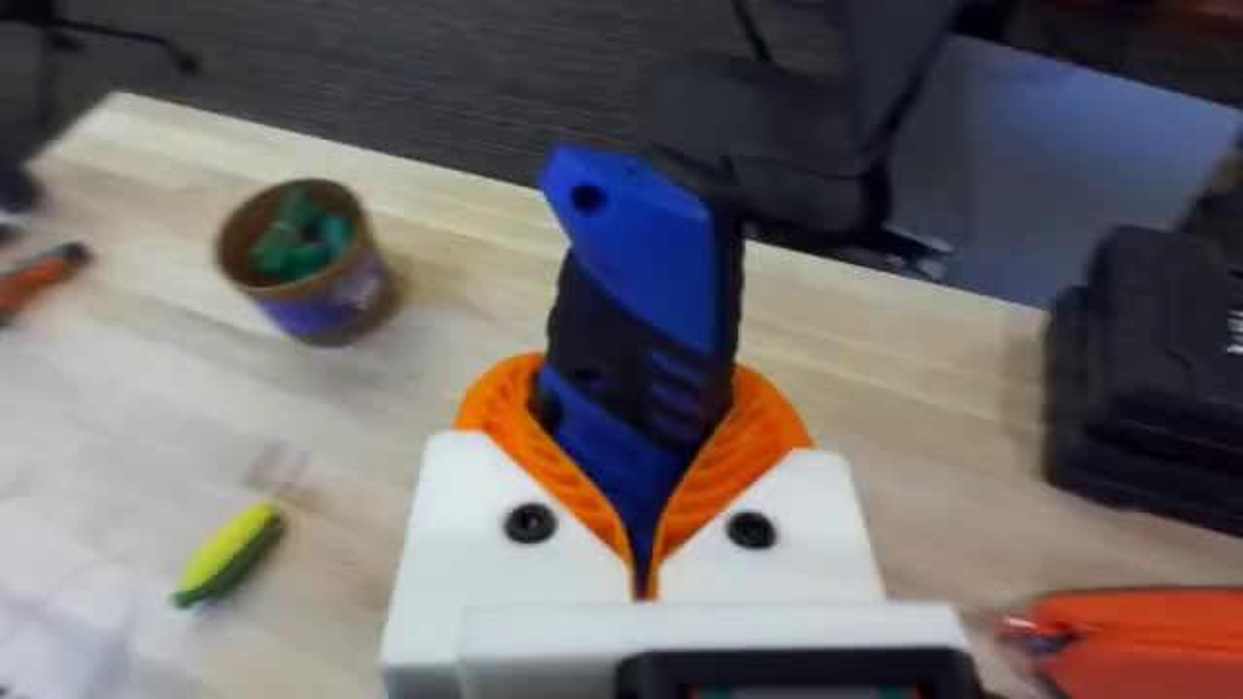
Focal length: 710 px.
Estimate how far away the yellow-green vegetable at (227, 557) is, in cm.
53.6
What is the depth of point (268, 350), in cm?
68.7
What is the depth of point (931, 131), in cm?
152.5
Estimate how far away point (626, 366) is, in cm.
16.9
